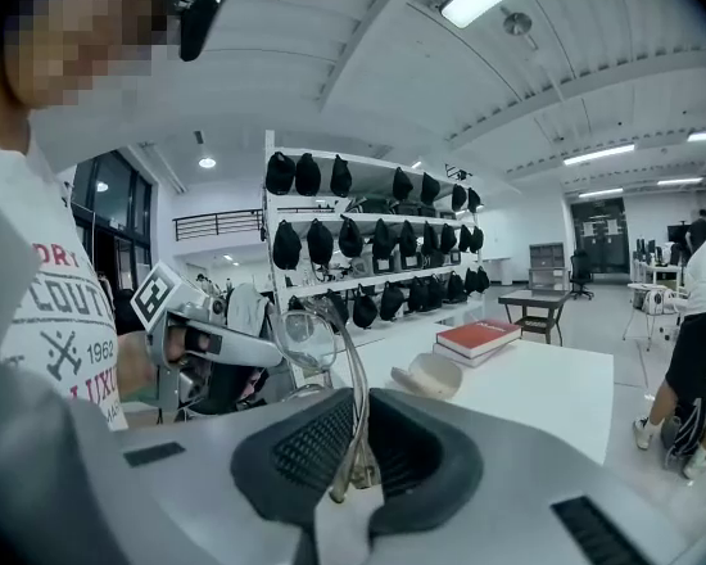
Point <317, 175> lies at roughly 105cm from the camera.
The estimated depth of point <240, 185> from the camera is 549cm.
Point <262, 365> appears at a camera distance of 18cm.
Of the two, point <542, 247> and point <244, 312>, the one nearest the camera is point <244, 312>.
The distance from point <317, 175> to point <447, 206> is 156cm.
